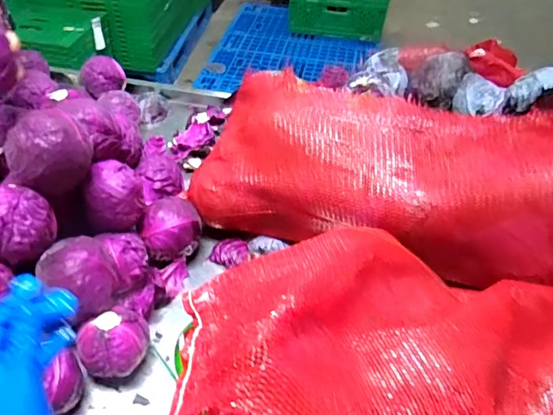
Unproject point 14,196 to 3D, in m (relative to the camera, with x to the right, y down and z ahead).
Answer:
(-0.349, -0.015, 0.573)

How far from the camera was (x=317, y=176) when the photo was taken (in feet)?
2.343

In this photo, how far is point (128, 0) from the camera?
203.8 cm

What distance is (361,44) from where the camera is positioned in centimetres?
247.4

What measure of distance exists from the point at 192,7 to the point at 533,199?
236.1cm

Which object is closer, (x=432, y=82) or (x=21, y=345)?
(x=21, y=345)

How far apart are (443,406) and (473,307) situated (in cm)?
14.2

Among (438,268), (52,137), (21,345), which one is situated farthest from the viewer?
(438,268)

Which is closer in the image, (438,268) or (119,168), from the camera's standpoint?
(119,168)

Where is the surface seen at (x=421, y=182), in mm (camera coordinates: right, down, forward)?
(209, -36, 675)

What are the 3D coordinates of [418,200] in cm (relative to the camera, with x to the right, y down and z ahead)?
(20.0, -0.9, 66.1)

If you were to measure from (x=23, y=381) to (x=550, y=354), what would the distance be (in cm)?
65.3

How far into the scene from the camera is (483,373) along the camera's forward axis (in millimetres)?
486

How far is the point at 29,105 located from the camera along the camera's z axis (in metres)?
0.997

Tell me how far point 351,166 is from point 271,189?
13.8 centimetres

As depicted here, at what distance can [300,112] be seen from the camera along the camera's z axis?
28.71 inches

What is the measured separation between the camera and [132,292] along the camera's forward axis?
0.732m

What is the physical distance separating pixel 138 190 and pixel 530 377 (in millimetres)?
620

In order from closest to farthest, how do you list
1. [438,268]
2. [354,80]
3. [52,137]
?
1. [52,137]
2. [438,268]
3. [354,80]

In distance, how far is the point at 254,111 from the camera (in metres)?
0.752

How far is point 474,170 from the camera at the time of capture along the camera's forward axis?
0.678 metres

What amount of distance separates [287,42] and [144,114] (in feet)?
5.417

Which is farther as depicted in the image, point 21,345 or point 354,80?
point 354,80
